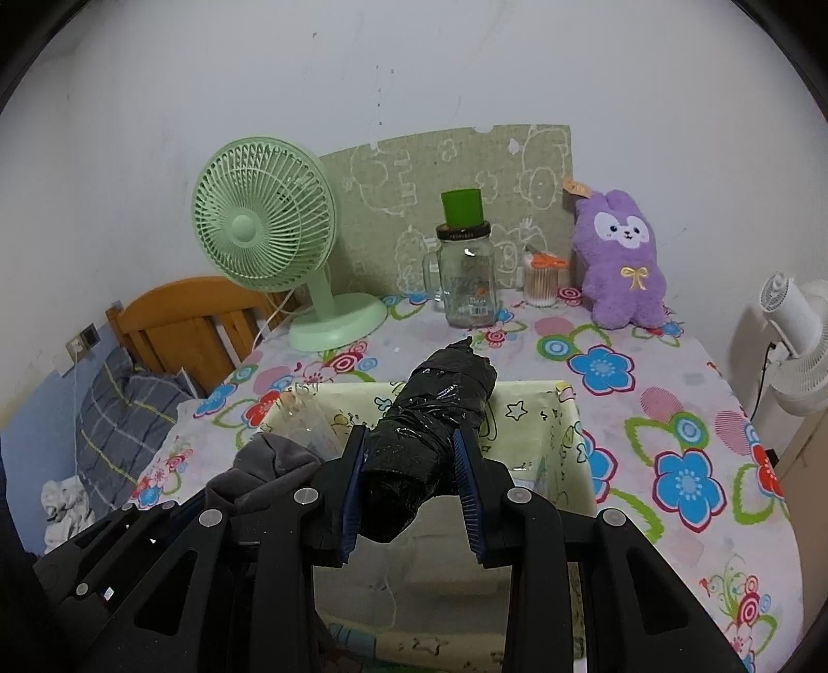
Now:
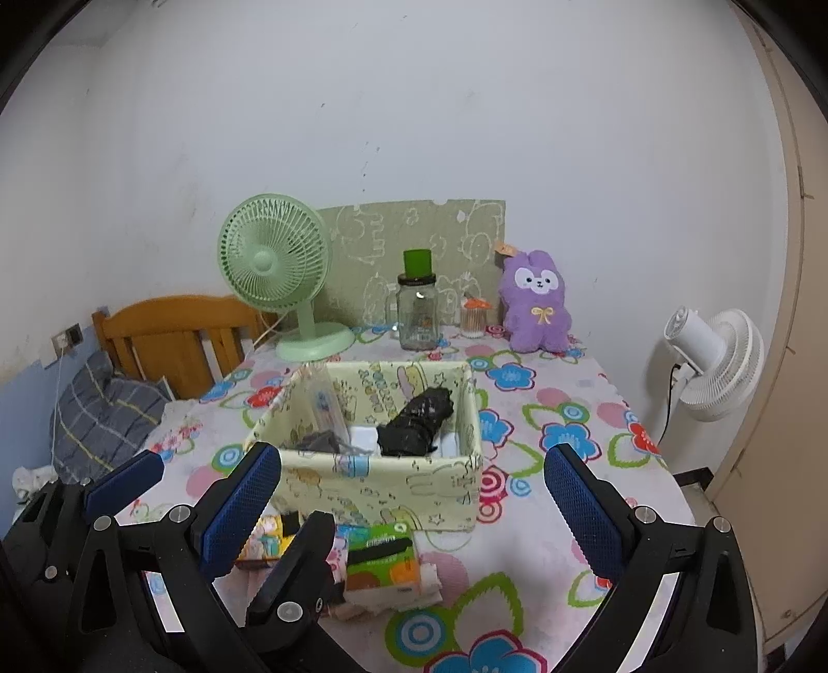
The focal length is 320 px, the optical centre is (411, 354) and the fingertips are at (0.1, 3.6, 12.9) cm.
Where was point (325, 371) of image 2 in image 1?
[320, 400]
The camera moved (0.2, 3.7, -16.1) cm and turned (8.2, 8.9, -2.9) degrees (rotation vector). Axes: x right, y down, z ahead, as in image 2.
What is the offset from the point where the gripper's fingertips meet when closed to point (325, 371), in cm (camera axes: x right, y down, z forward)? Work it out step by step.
In image 1: (320, 400)
Lens distortion: small
With the camera's turn undone = (320, 400) rotated by (-8.2, -8.9, 2.9) degrees = (256, 446)
Parallax in y = 446 − 371 = 75 px
Pixels from centre = 446 − 354 = 92 px
Depth = (focal length × move down − pixels from centre × move ahead) ÷ parallax = (320 × 3.7 − 92 × (-16.1)) ÷ 75 = (1184 − (-1481.2)) ÷ 75 = 2665.2 ÷ 75 = 35.5 cm
Right of the camera ≈ -9.9 cm
Down from the camera ≈ 2.0 cm
Offset = (right, down, depth) − fingertips = (-9.9, 2.0, 35.5) − (0.1, 3.6, 12.9) = (-10.0, -1.6, 22.6) cm
Is that point where the fingertips would close? no
